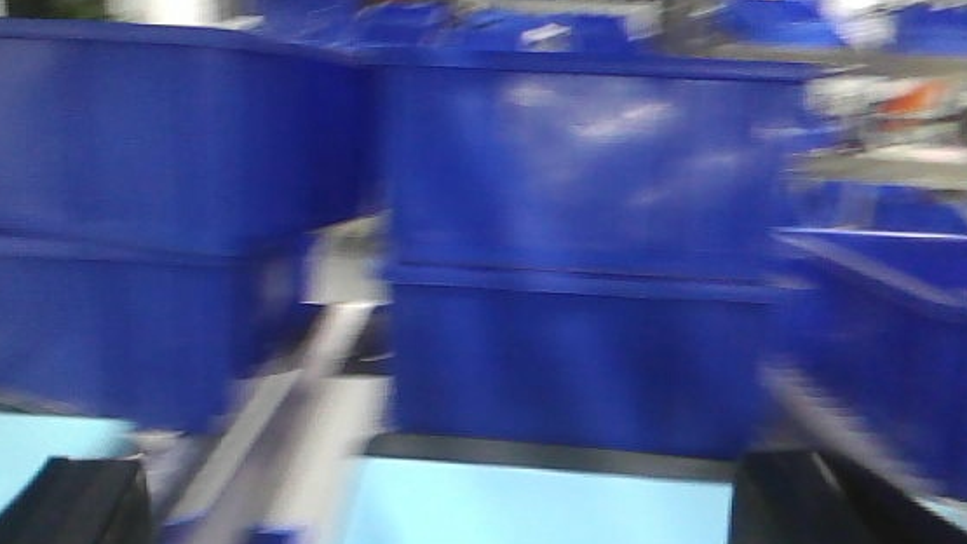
width of the dark blue bin seen at <547, 358> = 145 mm
length (the dark blue bin seen at <547, 358>) = 298 mm
